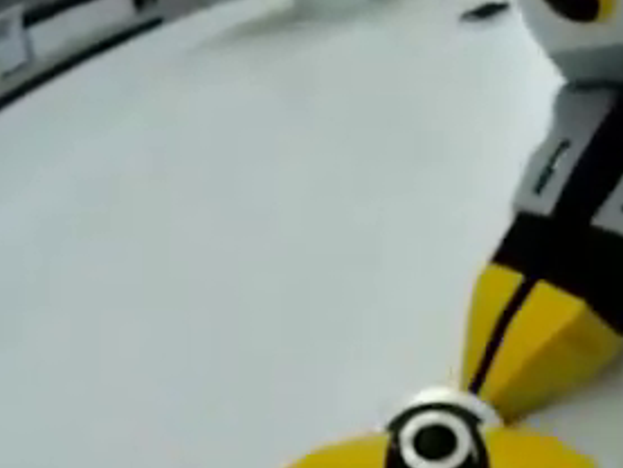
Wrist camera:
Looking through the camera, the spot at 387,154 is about 30 cm away.
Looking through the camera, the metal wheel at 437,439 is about 12 cm away.
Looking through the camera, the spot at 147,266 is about 25 cm away.
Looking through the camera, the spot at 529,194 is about 15 cm away.
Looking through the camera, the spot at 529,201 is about 15 cm away.
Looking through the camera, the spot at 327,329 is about 19 cm away.
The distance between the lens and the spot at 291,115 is 38 cm.
